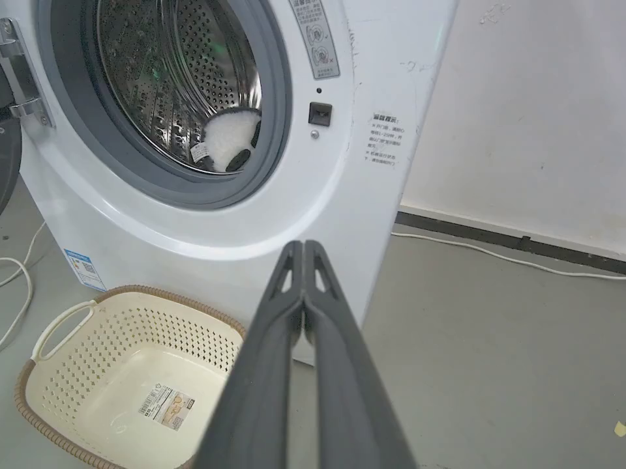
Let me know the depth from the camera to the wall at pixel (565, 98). About 688 mm
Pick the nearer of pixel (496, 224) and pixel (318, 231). Pixel (318, 231)
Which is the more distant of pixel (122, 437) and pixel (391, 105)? Pixel (122, 437)
